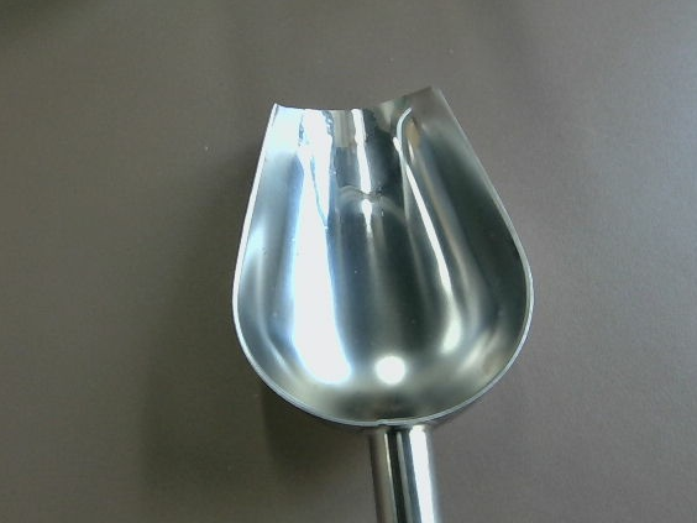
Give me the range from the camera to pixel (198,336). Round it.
23 centimeters
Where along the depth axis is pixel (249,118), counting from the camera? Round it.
26 centimeters
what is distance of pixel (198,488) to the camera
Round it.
21 centimeters
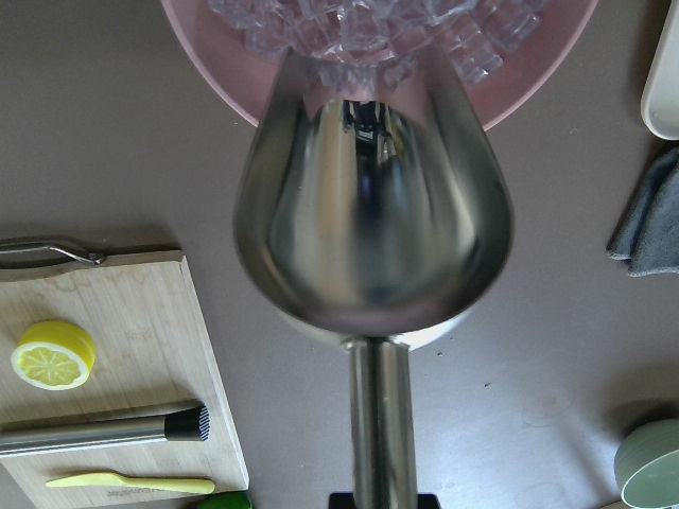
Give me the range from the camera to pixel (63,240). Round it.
37 centimeters
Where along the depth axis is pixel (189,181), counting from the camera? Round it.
36 centimeters
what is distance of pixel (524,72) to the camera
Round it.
26 centimeters
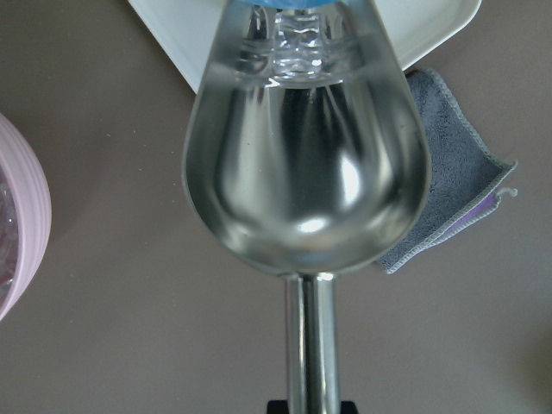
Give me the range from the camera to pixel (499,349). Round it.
35 centimeters
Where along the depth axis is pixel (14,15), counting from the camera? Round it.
30 centimeters
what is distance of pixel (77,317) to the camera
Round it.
34 centimeters
